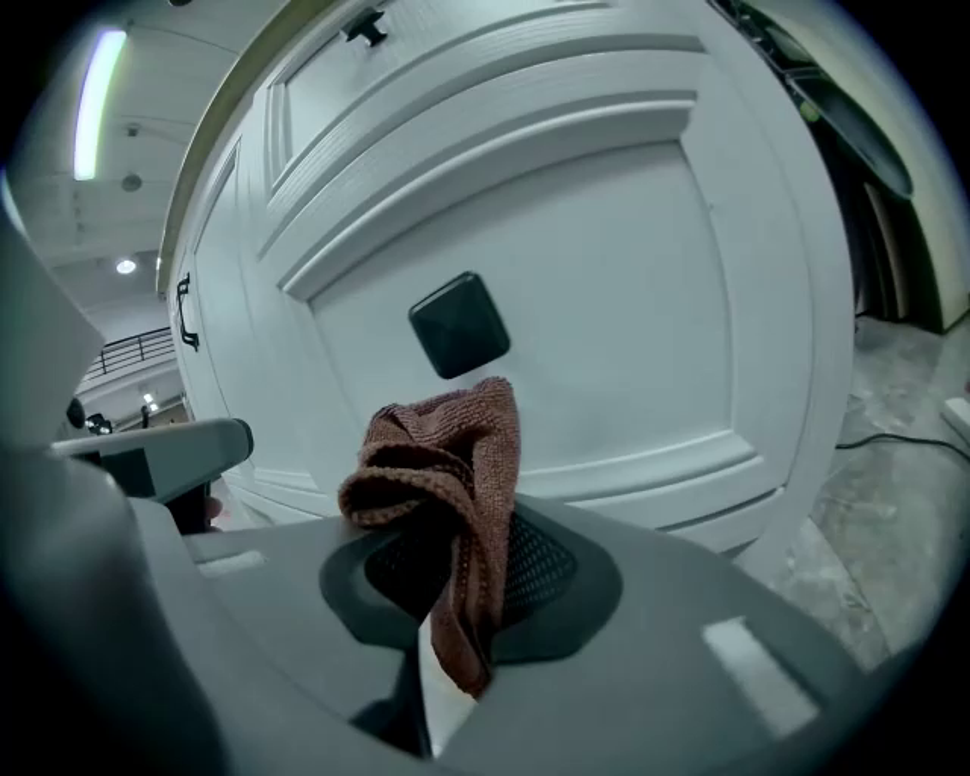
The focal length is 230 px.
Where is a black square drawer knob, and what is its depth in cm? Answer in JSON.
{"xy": [459, 325], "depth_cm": 7.5}
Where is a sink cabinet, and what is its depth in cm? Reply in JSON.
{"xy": [607, 303], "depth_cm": 7.5}
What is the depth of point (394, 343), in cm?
10.4
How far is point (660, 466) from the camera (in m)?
0.08
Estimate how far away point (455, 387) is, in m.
0.10
